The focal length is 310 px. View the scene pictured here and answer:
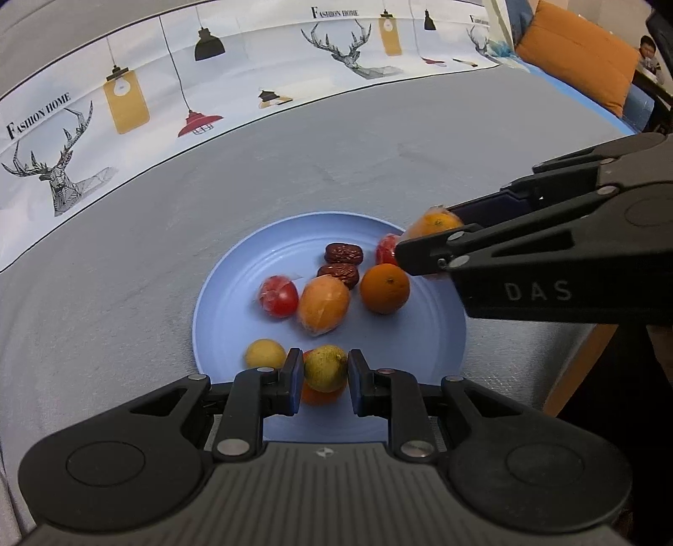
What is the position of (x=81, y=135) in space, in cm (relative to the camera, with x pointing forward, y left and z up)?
(35.0, 40.2, 23.5)

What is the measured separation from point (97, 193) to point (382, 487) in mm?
484

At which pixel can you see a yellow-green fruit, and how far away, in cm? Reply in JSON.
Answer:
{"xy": [325, 366], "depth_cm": 14.5}

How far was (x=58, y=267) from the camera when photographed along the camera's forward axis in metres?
0.27

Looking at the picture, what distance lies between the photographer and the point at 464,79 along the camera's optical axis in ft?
1.90

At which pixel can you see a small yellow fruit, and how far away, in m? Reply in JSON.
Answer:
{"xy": [265, 355], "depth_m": 0.198}

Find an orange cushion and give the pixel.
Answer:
(576,55)

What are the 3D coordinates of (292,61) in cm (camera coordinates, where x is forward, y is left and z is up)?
(50.6, 7.1, 43.1)

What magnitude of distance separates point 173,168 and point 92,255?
16.1cm

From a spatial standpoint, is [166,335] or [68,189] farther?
[68,189]

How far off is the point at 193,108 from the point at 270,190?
0.28 metres

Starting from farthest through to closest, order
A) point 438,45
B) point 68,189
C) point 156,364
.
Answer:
point 438,45
point 68,189
point 156,364

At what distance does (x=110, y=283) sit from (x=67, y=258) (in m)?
0.10

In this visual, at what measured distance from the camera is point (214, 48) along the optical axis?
0.41 m

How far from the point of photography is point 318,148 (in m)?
0.38

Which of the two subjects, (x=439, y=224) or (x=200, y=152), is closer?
(x=439, y=224)

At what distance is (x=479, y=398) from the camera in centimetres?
8.1

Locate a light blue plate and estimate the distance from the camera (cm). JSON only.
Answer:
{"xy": [236, 294], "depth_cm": 24.1}

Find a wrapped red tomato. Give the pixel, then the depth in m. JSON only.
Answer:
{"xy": [278, 296], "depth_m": 0.223}

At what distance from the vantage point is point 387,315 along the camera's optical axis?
23.6 centimetres

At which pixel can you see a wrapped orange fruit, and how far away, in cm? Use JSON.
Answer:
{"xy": [324, 305], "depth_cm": 21.1}

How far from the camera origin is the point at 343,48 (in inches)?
21.63

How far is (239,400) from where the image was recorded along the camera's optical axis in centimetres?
8.2
